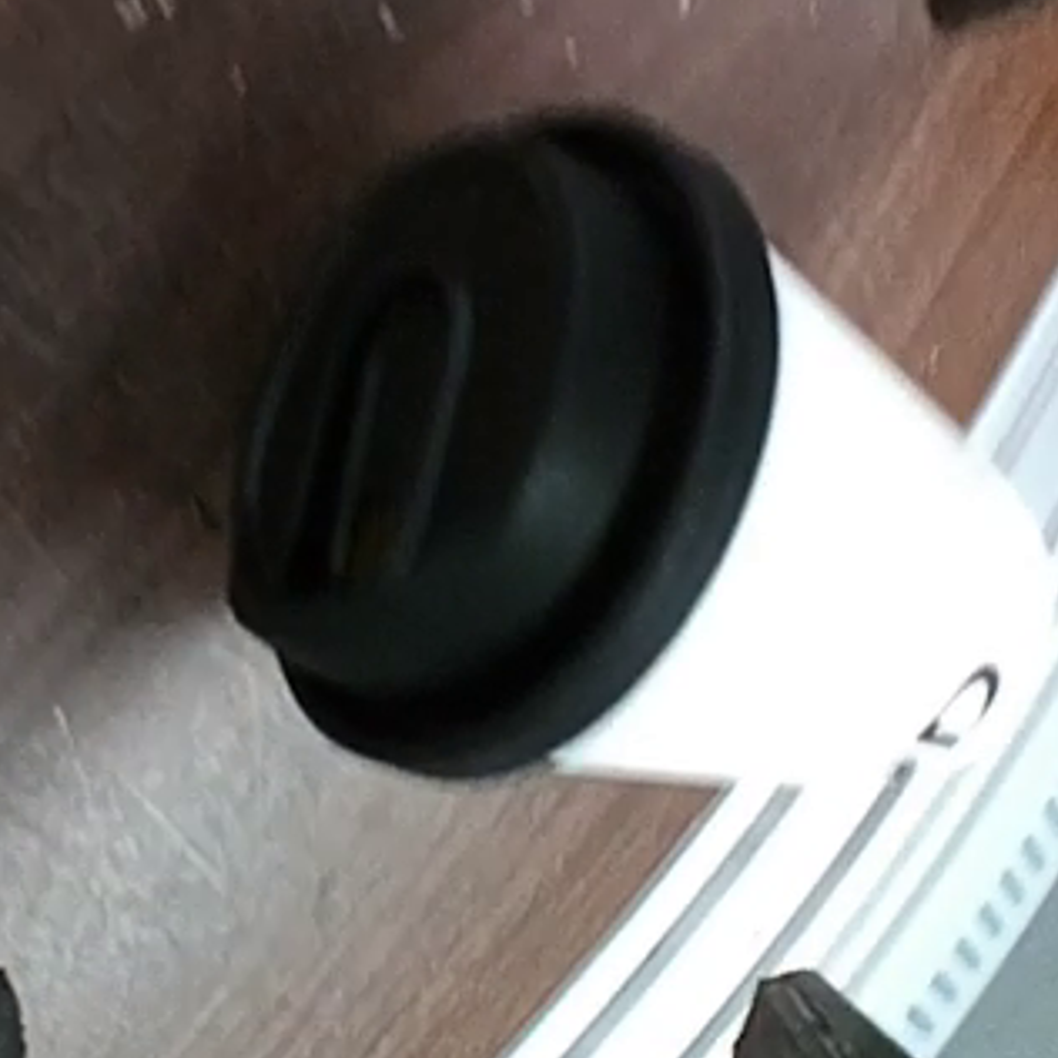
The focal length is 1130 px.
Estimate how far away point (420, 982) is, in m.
0.198
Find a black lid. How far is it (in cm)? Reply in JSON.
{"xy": [517, 396], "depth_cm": 11.5}
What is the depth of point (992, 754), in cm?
24.9
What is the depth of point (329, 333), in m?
0.148
